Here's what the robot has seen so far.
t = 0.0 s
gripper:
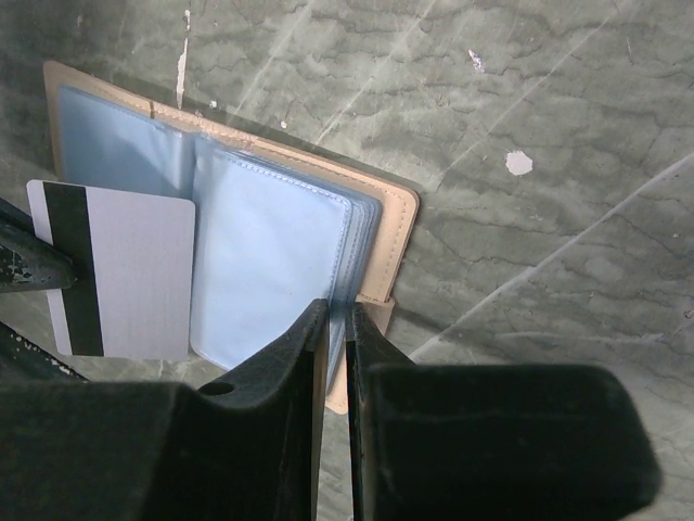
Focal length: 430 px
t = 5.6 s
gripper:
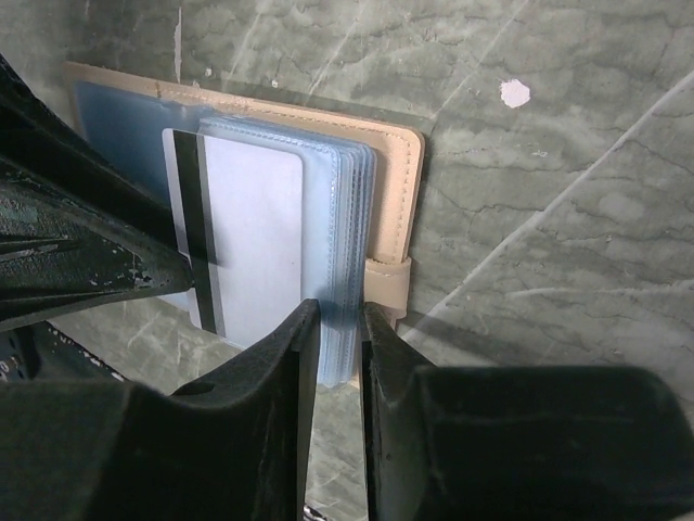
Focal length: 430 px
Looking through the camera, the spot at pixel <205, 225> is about 15.5 centimetres away.
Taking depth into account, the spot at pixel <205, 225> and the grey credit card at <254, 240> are 2.2 centimetres apart.
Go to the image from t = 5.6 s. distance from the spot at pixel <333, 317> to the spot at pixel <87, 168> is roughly 10.0 centimetres
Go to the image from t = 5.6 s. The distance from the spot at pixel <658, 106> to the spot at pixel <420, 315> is 8.9 centimetres.
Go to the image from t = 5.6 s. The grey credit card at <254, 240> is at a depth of 14.8 centimetres.
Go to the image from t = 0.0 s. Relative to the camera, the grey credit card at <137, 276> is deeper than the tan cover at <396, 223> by 2.6 centimetres.
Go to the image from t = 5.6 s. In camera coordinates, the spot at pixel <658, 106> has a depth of 9.7 centimetres.
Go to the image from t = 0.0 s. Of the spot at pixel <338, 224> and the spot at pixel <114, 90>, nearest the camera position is the spot at pixel <338, 224>.
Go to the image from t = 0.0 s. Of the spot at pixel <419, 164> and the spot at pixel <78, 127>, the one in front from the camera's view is the spot at pixel <419, 164>.
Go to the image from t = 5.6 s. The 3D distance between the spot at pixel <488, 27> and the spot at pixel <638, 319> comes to 8.8 centimetres.
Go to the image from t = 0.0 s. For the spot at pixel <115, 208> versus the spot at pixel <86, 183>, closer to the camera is the spot at pixel <115, 208>.
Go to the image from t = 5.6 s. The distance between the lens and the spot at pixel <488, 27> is 10.7 centimetres.
